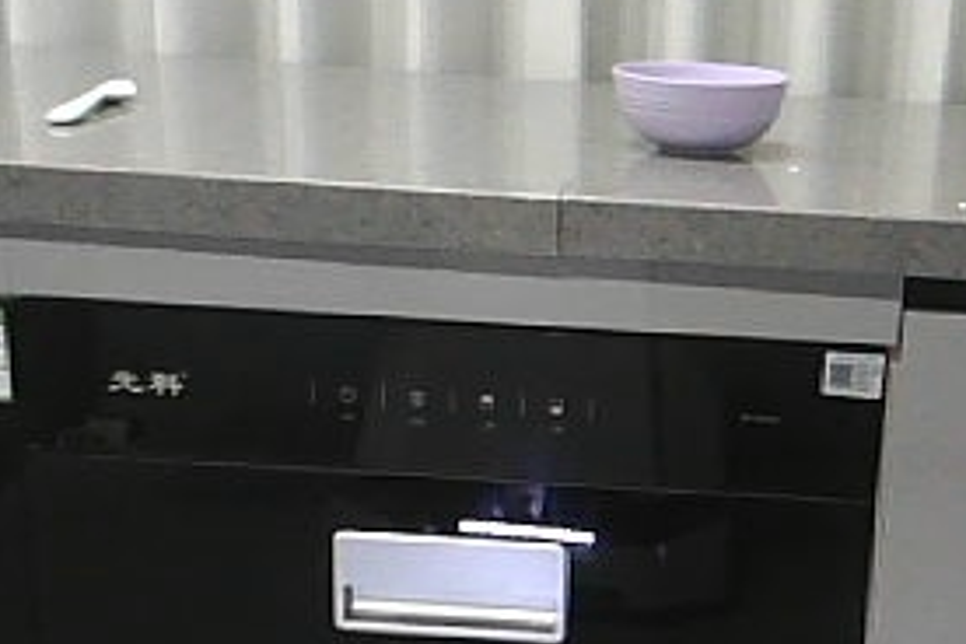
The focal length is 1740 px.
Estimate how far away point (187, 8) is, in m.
1.673
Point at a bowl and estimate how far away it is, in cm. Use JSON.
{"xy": [712, 110], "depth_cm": 127.5}
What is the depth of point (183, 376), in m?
1.155
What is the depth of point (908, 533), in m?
1.182
